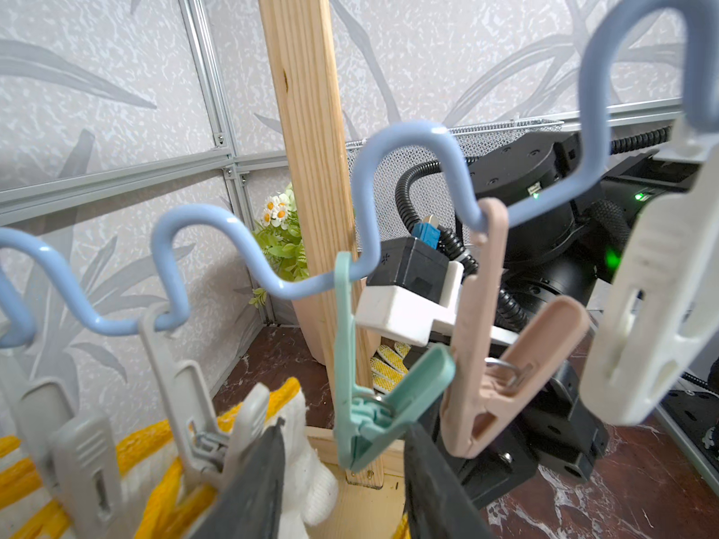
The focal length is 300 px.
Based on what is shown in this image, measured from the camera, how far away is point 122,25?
42.8 cm

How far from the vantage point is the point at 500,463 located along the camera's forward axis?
0.579 feet

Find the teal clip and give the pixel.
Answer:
(362,420)

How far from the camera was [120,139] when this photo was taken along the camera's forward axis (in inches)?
16.67

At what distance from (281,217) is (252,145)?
0.34m

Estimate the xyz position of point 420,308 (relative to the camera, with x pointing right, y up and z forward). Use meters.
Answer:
(0.029, -0.018, 0.147)

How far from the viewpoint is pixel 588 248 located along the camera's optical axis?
206 mm

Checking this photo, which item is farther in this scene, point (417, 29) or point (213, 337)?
point (213, 337)

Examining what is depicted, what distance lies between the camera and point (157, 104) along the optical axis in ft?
1.60

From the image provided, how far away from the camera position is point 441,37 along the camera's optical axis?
1.726ft

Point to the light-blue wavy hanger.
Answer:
[231,227]

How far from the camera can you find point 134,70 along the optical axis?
44.6 cm

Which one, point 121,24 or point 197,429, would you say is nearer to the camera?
point 197,429

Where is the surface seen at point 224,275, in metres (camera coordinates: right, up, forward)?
(-0.301, -0.012, 0.654)

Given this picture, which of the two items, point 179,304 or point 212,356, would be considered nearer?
point 179,304

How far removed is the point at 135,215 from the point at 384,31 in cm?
50.9

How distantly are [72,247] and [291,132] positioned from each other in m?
0.34

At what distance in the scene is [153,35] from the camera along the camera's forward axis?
0.48 meters

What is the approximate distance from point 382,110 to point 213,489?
61.1cm
